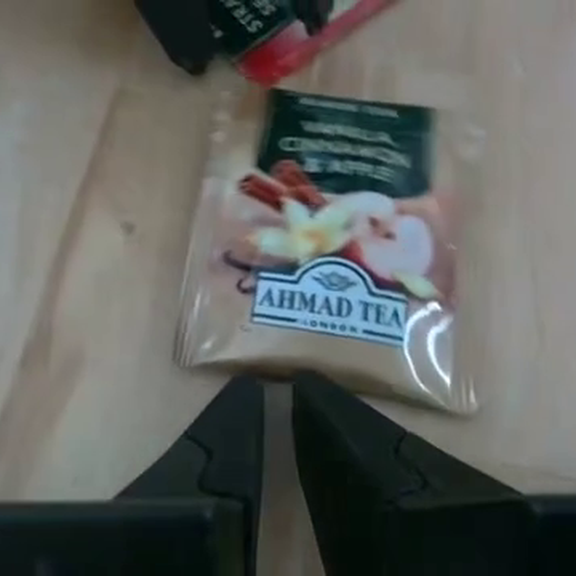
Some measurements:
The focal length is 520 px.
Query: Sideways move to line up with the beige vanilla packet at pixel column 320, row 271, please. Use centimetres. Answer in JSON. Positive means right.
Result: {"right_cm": 1.2}
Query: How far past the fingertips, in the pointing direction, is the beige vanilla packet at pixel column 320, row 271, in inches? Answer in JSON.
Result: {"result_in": 0.7}
